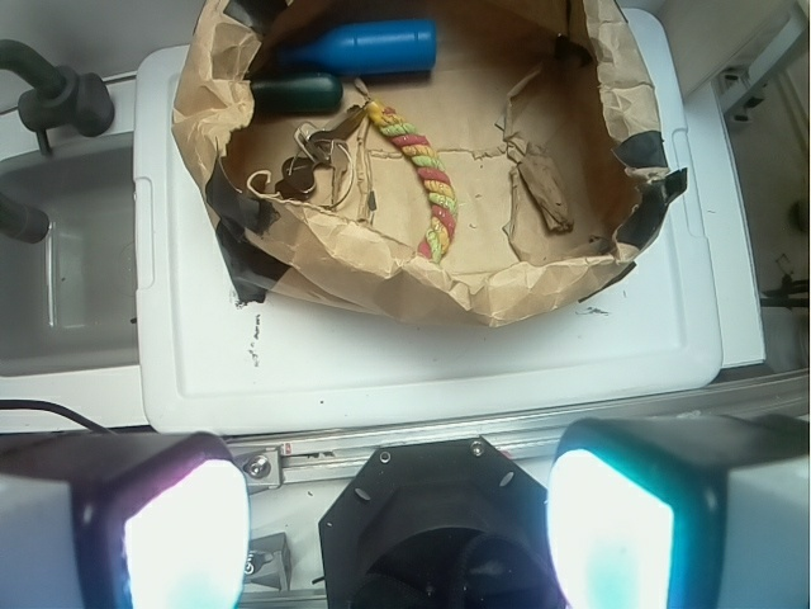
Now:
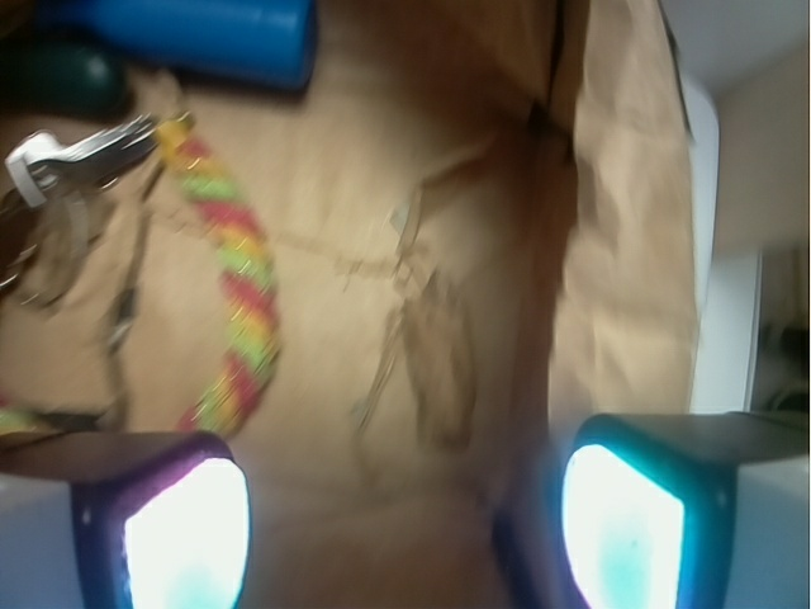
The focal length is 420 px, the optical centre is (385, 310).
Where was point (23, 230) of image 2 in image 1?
[306, 175]
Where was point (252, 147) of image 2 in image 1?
[412, 107]
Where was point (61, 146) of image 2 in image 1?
[316, 127]
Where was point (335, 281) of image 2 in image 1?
[475, 163]
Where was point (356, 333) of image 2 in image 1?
[494, 187]
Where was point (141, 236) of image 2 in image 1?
[369, 164]
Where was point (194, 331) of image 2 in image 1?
[409, 205]
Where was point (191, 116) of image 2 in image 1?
[376, 98]
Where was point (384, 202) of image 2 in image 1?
[490, 116]
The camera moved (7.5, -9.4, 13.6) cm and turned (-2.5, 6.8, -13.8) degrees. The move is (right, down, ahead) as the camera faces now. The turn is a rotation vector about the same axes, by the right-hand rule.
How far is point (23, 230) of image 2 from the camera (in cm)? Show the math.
Same point in image 1: (306, 175)
Lens distortion: too large to triangulate
Depth by eye: about 15.1 cm
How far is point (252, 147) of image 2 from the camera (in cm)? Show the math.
Same point in image 1: (412, 107)
Lens distortion: small
With the camera's turn undone = (412, 107) rotated by (2.5, -6.8, 13.8) degrees = (413, 92)
Parallax in x = 413 - 252 = 161 px
Pixels from centre = 413 - 385 = 28 px
Depth = (focal length * move right - pixels from centre * move ahead) / parallax = (420 * 7.5 - 28 * 13.6) / 161 = (3150 - 380.8) / 161 = 2769.2 / 161 = 17.2 cm
